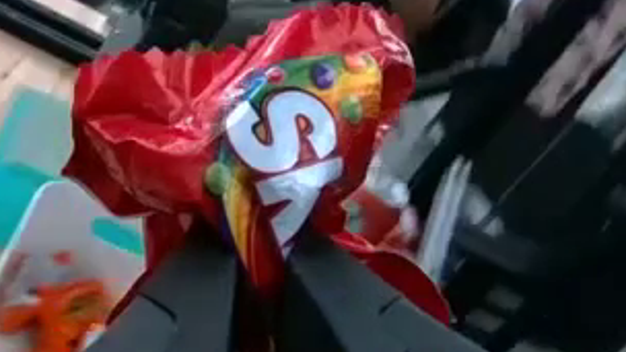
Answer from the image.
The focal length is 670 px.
distance from point column 165, row 108 to the crinkly red wrapped candy packet seen at column 248, row 157 in millimeters? Number only. 18
distance from point column 71, row 324 to point column 268, row 52 in millimeters? Number only. 344
distance from point column 507, row 114 to point column 507, row 91 in millimeters? Number only. 29
distance from point column 456, row 272 to point column 225, row 66 in millimeters? Number only. 827
camera to the crinkly red wrapped candy packet seen at column 248, row 157 distance pls
(in millimeters) Number only. 96
distance from camera to point column 507, row 114 in millimeters? Number only. 796
What's farther from the viewpoint: point column 165, row 108 or point column 456, row 272? point column 456, row 272
